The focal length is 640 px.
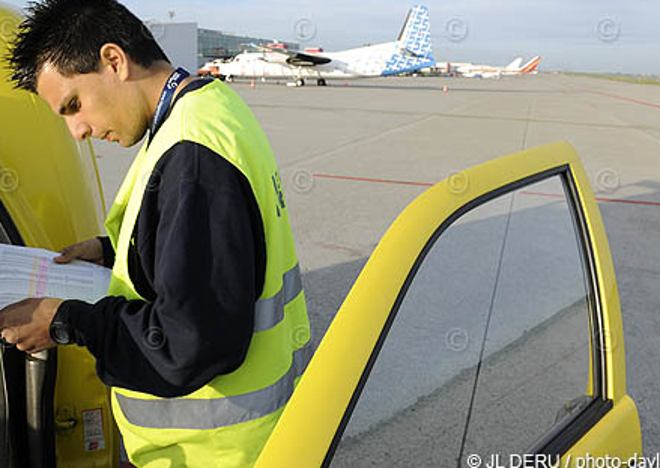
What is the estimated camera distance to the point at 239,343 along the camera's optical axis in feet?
4.11

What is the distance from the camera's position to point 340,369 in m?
1.04

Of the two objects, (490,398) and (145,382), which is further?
(490,398)

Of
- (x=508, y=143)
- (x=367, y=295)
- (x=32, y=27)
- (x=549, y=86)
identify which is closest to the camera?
(x=367, y=295)

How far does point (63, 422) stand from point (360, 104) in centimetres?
2320

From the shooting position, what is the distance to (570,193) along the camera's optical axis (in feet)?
5.70

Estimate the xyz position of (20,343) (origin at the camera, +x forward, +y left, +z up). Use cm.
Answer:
(134, 65, -23)

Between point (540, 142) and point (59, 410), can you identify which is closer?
point (59, 410)

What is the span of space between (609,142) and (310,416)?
48.3 ft

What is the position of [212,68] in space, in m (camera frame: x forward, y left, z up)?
(39.80, 7.42, 10.46)

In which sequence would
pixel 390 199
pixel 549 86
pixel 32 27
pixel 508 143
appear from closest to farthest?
pixel 32 27, pixel 390 199, pixel 508 143, pixel 549 86

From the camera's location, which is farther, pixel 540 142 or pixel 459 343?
pixel 540 142

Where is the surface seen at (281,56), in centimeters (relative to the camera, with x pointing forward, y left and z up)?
(3816, 291, 1073)

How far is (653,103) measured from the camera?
106ft

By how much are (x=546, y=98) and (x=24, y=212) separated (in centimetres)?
3591

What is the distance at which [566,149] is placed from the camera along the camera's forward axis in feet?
5.67

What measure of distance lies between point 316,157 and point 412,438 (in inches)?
351

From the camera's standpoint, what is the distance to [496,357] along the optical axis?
183 centimetres

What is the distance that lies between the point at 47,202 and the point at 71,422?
69 centimetres

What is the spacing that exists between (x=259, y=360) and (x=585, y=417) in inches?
33.5

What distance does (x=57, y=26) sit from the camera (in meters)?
1.40

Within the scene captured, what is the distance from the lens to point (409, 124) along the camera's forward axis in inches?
682

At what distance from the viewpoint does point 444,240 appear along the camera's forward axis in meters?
1.35
